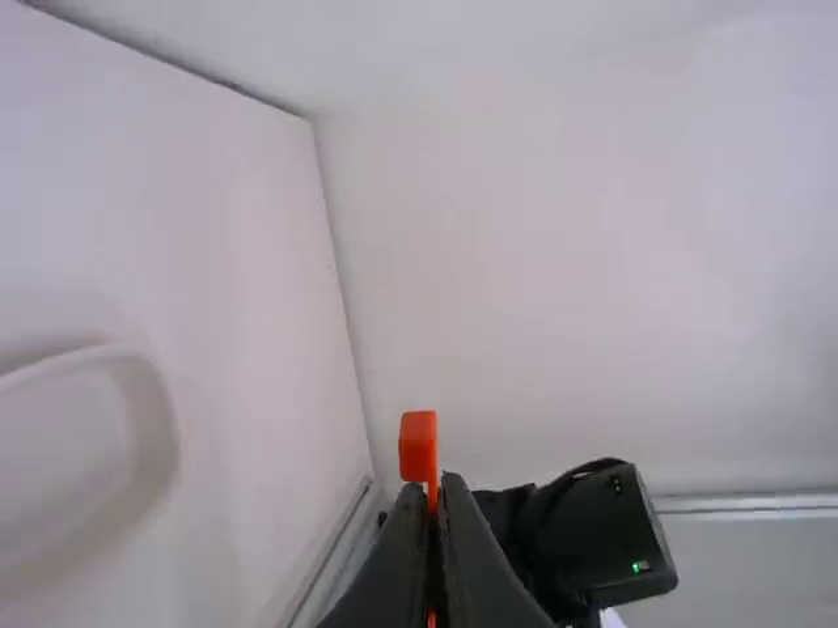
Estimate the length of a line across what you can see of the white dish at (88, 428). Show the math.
Real span ≈ 14.6 cm
Edge pixels: (89, 348), (89, 556)
Span in pixels = 556 − 348 = 208 px
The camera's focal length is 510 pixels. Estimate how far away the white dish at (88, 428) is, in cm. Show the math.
Depth = focal length × real span ÷ span in pixels = 510 × 14.6 ÷ 208 = 35.8 cm
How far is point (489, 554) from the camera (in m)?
0.065
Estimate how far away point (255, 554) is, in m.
0.602
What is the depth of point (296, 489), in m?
0.718
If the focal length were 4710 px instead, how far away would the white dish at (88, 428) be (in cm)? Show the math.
Depth = focal length × real span ÷ span in pixels = 4710 × 14.6 ÷ 208 = 330.6 cm
